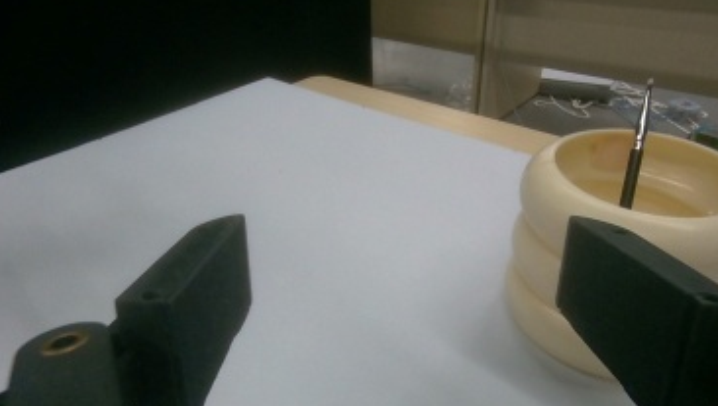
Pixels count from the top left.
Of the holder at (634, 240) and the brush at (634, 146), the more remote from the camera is the brush.
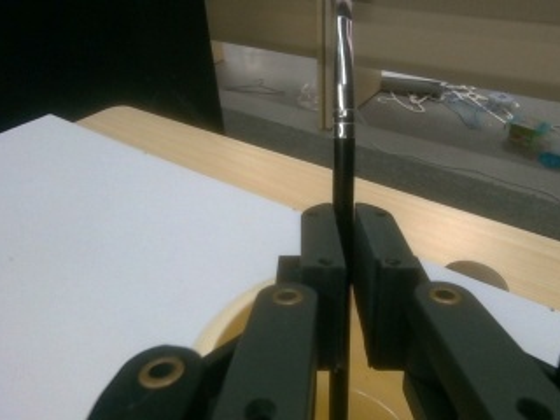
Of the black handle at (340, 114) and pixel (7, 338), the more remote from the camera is pixel (7, 338).
